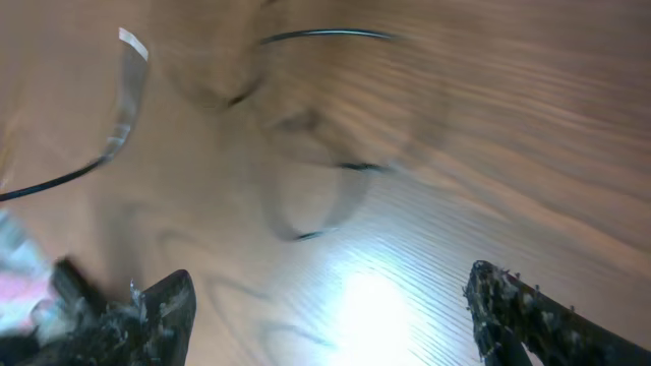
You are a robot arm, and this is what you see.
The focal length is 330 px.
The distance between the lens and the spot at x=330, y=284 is 32.8 cm.
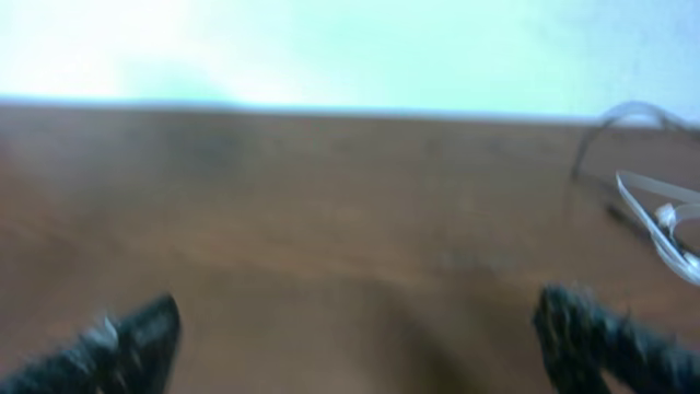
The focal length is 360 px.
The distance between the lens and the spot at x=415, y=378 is 29.9 cm.
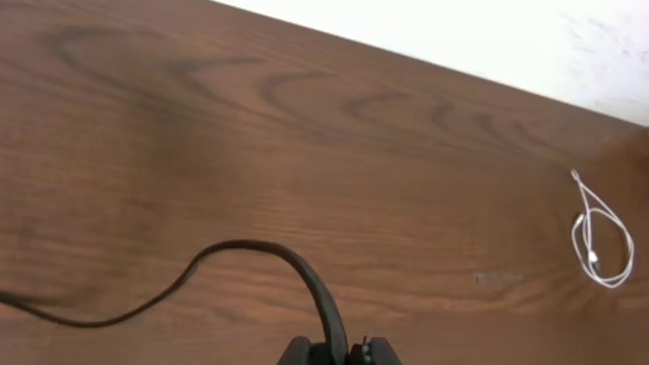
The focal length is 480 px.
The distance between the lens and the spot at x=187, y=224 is 42.9 cm.
